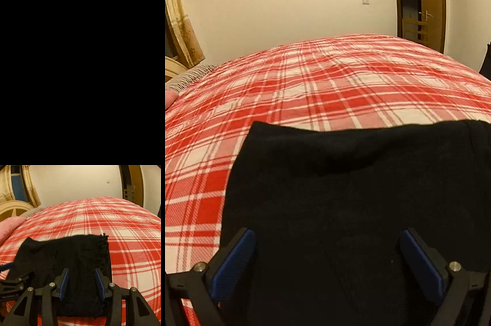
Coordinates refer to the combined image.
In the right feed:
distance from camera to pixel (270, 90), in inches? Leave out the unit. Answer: 14.8
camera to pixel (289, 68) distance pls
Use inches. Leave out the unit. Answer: 19.7
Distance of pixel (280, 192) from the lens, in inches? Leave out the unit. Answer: 5.3
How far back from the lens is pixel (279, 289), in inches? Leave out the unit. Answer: 3.3
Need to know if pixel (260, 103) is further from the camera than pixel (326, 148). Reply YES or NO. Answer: YES
